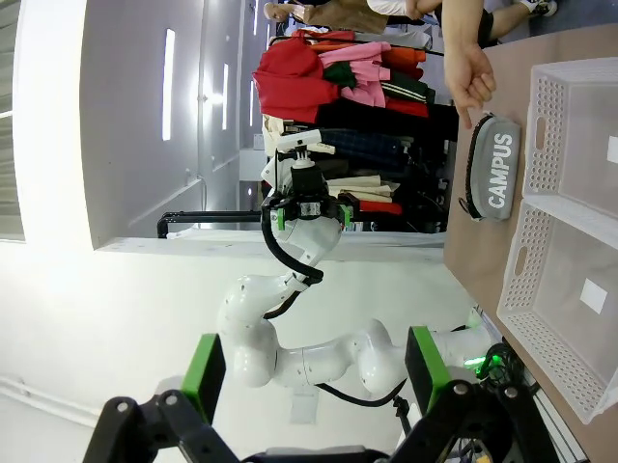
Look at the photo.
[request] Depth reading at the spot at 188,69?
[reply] 3.25 meters
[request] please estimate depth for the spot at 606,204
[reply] 0.36 meters
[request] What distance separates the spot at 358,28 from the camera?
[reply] 2.47 meters
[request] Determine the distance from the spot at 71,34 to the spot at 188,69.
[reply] 1.89 meters
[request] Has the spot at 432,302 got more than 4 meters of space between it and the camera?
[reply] no
